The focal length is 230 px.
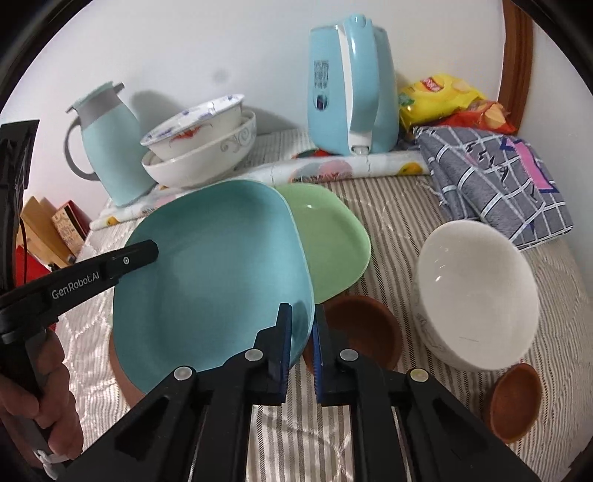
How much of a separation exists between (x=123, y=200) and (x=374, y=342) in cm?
46.1

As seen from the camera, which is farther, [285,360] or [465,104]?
[465,104]

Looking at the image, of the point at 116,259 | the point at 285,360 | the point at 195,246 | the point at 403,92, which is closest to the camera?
the point at 285,360

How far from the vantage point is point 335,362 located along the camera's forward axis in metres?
0.076

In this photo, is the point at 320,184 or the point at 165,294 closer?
the point at 165,294

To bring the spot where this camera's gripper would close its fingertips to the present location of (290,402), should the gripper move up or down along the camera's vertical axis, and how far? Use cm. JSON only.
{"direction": "down", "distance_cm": 8.1}

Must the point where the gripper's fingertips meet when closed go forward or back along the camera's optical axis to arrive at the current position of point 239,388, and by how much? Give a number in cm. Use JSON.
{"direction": "back", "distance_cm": 7.1}

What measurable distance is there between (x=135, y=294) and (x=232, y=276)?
8.0 centimetres

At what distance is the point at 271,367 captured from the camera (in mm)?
73

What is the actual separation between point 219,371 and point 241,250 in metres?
0.106

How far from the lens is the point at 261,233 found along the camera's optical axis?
0.165m

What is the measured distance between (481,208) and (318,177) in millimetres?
199

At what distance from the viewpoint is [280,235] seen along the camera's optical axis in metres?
0.156

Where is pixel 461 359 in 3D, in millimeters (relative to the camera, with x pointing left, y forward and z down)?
(-95, 100, 63)

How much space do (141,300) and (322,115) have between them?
30.4cm

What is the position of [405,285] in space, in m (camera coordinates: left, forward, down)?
(-0.097, 0.195, 0.030)

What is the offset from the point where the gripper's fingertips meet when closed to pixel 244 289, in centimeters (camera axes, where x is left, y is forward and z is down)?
(4.0, 2.4, -1.2)

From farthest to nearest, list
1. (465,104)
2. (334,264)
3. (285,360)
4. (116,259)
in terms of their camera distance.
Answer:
(465,104)
(334,264)
(116,259)
(285,360)

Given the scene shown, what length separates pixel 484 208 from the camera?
0.583 feet

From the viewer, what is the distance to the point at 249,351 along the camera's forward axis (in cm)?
7.7

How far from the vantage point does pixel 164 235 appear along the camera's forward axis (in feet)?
0.527

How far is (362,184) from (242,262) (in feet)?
0.637

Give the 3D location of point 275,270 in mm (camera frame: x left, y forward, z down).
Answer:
(17, 150, 12)

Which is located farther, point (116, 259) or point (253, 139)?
point (253, 139)

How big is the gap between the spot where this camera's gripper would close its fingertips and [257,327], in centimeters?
3.3

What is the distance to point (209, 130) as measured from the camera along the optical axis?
9.81 inches

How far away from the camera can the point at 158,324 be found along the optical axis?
0.140 m
